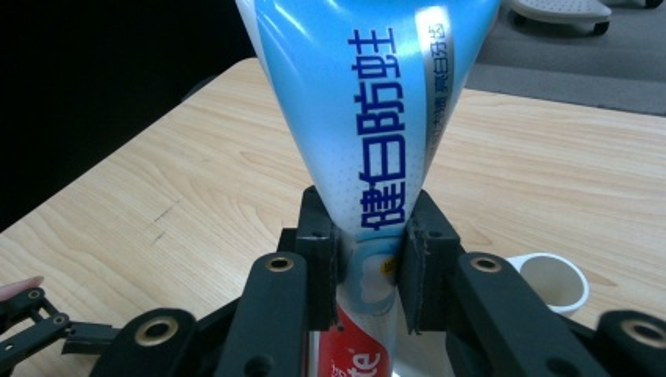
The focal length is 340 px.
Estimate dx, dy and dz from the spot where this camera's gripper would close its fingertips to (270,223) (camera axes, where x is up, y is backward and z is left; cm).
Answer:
(-2.3, -17.4, 6.0)

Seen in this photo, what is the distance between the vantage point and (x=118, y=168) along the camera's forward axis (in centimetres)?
38.3

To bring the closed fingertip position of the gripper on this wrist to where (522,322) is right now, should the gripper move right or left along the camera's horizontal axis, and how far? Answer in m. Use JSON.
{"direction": "right", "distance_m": 0.022}

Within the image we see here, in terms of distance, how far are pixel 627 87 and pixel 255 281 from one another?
1.673 m

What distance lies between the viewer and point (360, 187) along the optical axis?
7.5 centimetres

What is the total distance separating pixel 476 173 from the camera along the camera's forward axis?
0.946 feet

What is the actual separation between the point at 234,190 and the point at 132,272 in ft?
0.352

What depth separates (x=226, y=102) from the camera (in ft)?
1.463

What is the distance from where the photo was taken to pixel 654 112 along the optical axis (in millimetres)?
1143

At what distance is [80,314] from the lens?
0.840 ft

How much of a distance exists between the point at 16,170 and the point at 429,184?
1.407m

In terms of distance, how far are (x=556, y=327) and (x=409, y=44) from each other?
0.179ft

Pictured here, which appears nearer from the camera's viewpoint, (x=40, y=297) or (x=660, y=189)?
(x=40, y=297)

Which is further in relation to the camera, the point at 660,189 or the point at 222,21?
the point at 222,21

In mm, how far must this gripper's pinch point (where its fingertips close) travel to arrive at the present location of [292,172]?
221

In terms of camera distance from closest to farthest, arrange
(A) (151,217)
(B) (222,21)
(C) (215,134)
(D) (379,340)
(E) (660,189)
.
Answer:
(D) (379,340), (E) (660,189), (A) (151,217), (C) (215,134), (B) (222,21)

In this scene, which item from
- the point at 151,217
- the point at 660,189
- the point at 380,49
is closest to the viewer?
the point at 380,49

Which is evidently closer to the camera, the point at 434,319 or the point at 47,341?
the point at 434,319

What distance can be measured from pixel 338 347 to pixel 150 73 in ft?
5.207

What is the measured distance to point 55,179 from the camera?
1233 mm

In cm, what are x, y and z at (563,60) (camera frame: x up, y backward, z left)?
(54.4, -144.1, -98.2)

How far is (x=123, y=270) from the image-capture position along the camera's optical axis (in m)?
0.279

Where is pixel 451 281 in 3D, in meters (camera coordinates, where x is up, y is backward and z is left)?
(-0.020, -0.074, -0.026)

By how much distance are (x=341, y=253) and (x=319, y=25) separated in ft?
0.168

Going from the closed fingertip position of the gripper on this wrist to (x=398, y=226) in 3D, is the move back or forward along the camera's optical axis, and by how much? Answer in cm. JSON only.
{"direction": "back", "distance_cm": 3.1}

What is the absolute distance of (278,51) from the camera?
0.065 m

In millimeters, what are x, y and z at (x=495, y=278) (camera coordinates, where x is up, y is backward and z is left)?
(-18, -66, -32)
